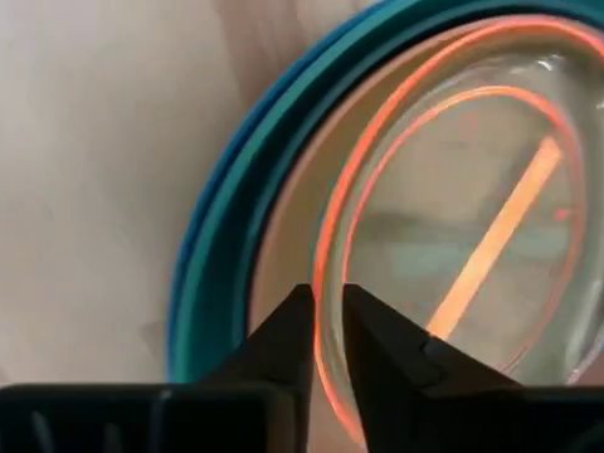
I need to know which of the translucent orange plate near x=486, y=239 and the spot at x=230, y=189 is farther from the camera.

The translucent orange plate near x=486, y=239

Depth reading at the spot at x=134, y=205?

139 millimetres

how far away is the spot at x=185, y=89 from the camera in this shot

136 millimetres

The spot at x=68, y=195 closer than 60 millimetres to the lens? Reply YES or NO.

NO

